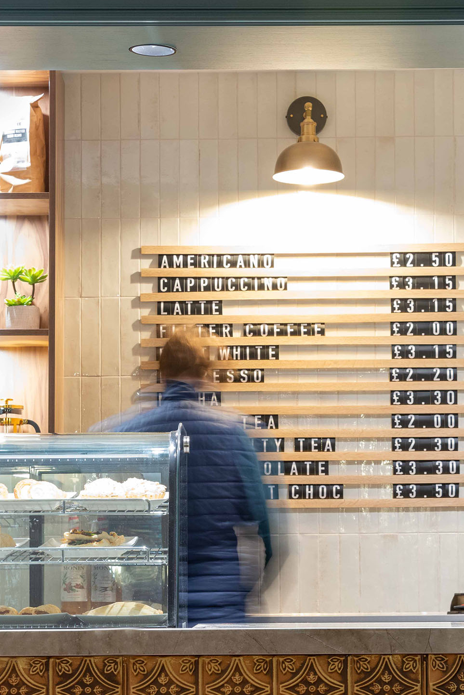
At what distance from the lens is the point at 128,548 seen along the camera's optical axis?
9.43 feet

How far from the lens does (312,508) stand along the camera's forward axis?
5270 mm

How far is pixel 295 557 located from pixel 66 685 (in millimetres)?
2653

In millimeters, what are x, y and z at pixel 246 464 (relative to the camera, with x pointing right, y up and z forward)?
(42, -328, 3554)

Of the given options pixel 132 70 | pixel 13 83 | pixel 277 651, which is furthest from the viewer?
pixel 13 83

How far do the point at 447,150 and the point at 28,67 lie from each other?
8.51ft

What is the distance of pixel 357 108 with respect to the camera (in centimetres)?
555

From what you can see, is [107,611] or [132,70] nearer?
[107,611]

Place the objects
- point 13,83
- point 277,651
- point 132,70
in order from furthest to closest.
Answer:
point 13,83 > point 132,70 > point 277,651

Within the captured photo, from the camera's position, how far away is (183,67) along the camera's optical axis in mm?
3308

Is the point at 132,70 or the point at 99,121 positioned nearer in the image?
the point at 132,70

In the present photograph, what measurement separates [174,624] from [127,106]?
3.25 metres

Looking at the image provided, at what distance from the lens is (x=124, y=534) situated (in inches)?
114

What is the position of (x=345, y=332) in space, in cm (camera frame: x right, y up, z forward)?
(48, 6, 537)

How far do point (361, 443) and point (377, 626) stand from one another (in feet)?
8.55

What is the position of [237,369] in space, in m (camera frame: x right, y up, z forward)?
(0.02, -0.09, 5.34)

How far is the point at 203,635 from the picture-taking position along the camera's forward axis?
267 centimetres

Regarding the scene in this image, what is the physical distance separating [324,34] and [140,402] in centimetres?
238

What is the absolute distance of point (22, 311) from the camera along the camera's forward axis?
496 centimetres

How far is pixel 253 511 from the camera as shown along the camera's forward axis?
350 centimetres

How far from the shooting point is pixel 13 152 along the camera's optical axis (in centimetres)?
505

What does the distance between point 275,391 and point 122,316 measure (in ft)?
2.38

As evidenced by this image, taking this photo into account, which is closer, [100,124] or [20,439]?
[20,439]
